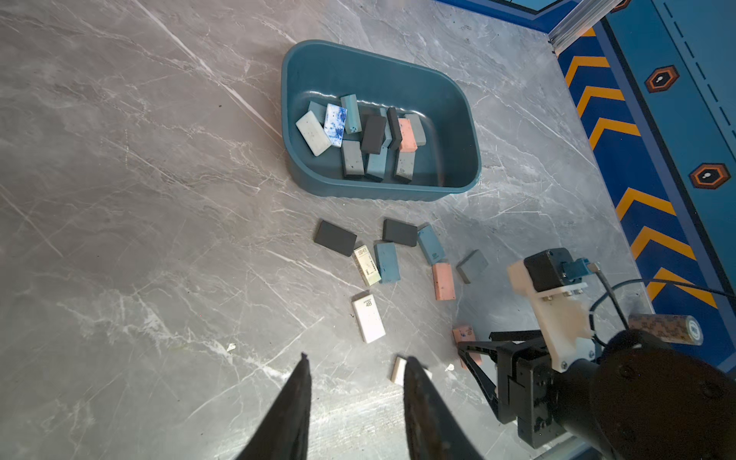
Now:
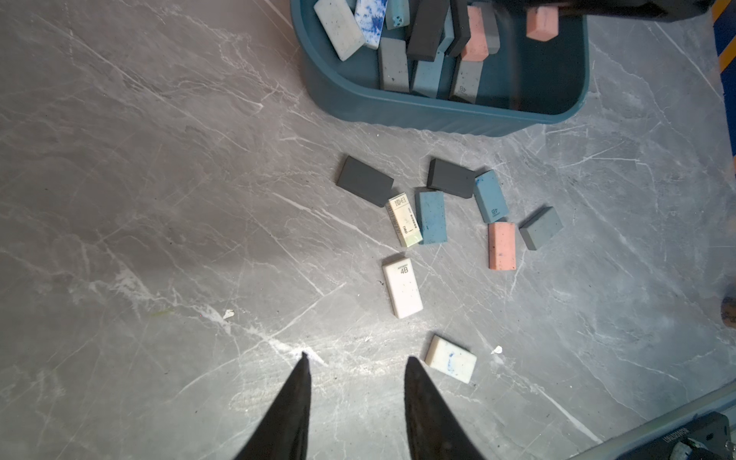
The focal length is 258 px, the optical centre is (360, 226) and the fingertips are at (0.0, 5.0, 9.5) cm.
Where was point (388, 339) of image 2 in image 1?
[359, 362]
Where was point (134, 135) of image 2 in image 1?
[166, 214]
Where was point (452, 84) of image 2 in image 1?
[395, 167]
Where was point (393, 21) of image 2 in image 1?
[350, 129]
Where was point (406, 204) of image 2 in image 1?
[366, 253]
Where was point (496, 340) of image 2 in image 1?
[448, 359]
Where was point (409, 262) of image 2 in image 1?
[372, 297]
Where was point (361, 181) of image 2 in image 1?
[333, 238]
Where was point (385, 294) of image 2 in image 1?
[356, 325]
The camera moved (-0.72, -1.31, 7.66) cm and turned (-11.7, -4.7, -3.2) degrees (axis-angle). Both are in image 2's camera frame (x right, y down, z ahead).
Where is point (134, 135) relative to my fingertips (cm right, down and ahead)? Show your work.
In image 1: (166, 214)
Lens distortion: small
With the camera's turn undone = (166, 214) rotated by (11.7, 4.7, 3.2) degrees = (194, 152)
Disparity in x = 194 − 134 = 60 px
Pixels from centre = 194 − 360 = -166 px
Depth = (focal length × move right − pixels from centre × move ahead) / disparity = (258 × (-0.72) − (-166) × 7.66) / 60 = (-185.76 − (-1271.56)) / 60 = 1085.8 / 60 = 18.1 cm
Right of the camera ≈ -15.9 cm
Down from the camera ≈ -5.9 cm
Offset = (right, down, depth) − fingertips = (-15.9, -5.9, 18.1) − (0.0, 5.0, 9.5) = (-15.9, -10.9, 8.6) cm
Is that point where the fingertips would close? no
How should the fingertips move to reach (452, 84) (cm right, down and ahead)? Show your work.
In image 1: (395, 167)
Lens distortion: small
With the camera's turn undone = (395, 167) rotated by (11.7, 4.7, 3.2) degrees = (425, 109)
Disparity in x = 425 − 452 = -27 px
Pixels from centre = 425 − 360 = 65 px
Depth = (focal length × move right − pixels from centre × move ahead) / disparity = (258 × (-0.72) − 65 × 7.66) / (-27) = (-185.76 − 497.9) / (-27) = -683.66 / (-27) = 25.3 cm
Right of the camera ≈ 9.1 cm
Down from the camera ≈ -13.0 cm
Offset = (right, down, depth) − fingertips = (9.1, -13.0, 25.3) − (0.0, 5.0, 9.5) = (9.1, -18.0, 15.8) cm
Is that point where the fingertips would close? no
